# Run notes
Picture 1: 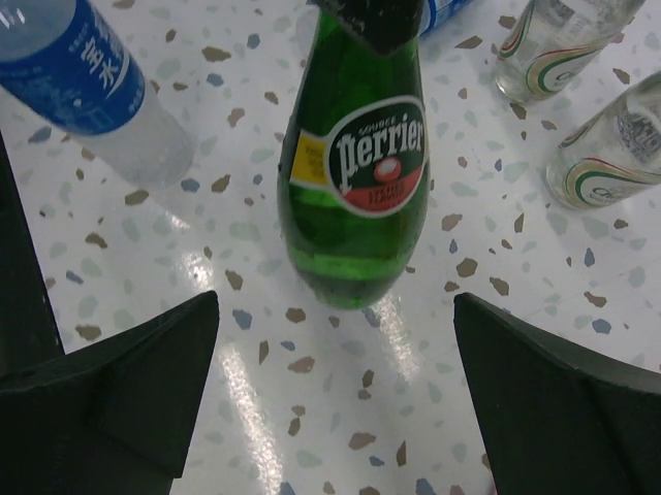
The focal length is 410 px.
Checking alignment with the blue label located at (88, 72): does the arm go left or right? Left.
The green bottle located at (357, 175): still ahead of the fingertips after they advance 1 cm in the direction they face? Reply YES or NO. YES.
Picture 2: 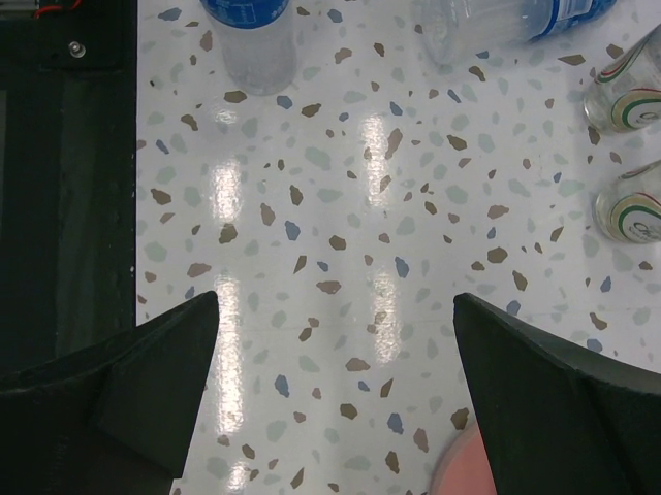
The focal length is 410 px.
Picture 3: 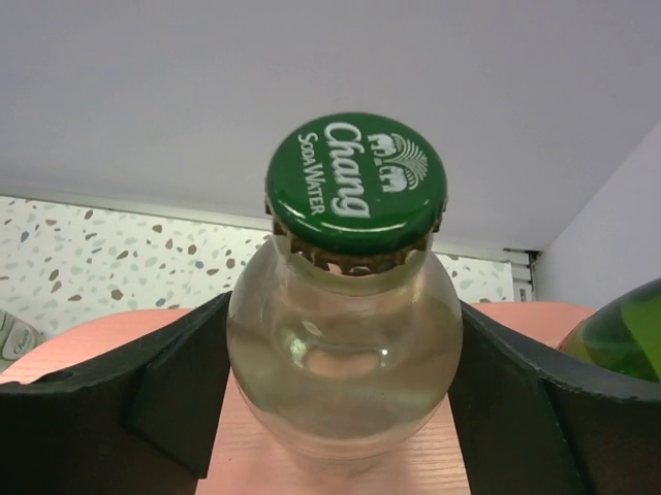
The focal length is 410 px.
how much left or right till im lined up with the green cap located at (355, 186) Right by 0.4 cm.
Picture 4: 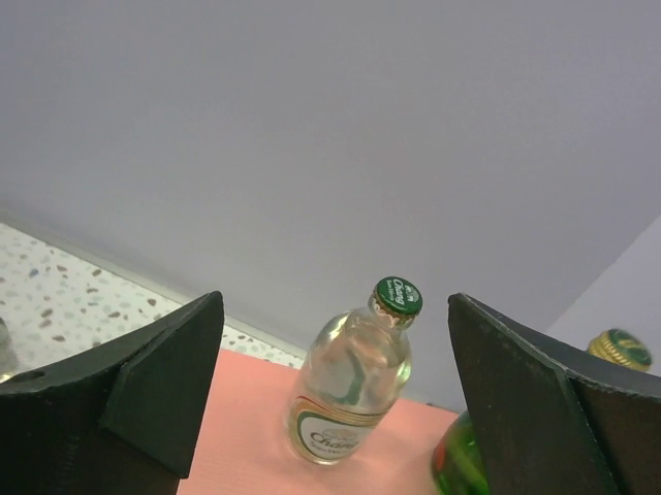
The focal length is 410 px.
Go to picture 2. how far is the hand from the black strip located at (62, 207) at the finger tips About 31.8 cm.
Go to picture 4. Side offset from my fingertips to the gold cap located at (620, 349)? Right by 15.4 cm.
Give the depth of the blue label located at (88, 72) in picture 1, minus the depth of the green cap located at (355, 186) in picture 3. 14.1 cm.
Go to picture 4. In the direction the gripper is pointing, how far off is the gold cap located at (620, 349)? About 1.8 cm.
